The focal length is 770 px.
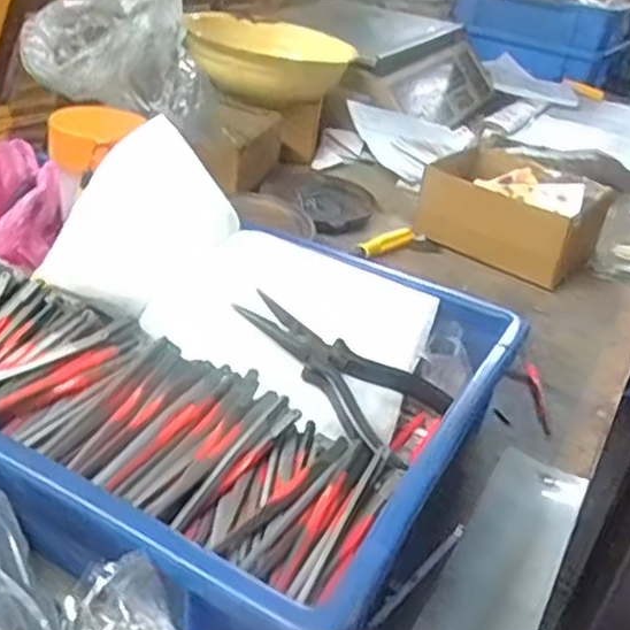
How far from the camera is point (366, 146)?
2.806 feet

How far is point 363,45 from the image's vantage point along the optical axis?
4.037 ft

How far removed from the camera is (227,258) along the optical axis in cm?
51.7

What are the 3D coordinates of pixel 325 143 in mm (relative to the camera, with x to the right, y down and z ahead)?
(13, -204, 905)

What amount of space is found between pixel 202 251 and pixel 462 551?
25.2cm

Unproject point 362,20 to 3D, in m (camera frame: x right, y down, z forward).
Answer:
(0.076, -0.470, 1.210)

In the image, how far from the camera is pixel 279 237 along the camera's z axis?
1.736 feet

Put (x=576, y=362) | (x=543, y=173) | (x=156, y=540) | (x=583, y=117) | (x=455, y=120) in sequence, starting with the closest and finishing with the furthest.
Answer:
(x=156, y=540)
(x=576, y=362)
(x=543, y=173)
(x=455, y=120)
(x=583, y=117)

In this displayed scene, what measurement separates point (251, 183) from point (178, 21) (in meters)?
0.166

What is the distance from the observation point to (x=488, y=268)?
2.308 feet

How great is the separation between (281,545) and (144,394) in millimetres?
109

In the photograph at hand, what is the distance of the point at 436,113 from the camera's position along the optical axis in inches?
39.49

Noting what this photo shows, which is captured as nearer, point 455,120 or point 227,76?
point 227,76

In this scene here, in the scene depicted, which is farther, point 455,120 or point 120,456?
point 455,120

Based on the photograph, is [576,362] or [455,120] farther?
[455,120]

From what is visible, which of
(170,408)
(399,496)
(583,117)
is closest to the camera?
(399,496)

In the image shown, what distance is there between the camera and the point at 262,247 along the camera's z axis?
0.514 metres

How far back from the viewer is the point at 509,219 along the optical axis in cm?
66.6

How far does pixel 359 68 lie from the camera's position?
91.1 centimetres

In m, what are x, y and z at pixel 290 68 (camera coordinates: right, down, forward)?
(-0.025, -0.254, 0.782)

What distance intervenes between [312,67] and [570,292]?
1.129 feet

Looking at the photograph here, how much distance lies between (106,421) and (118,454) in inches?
0.90

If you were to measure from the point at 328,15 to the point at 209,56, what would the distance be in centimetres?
48.0
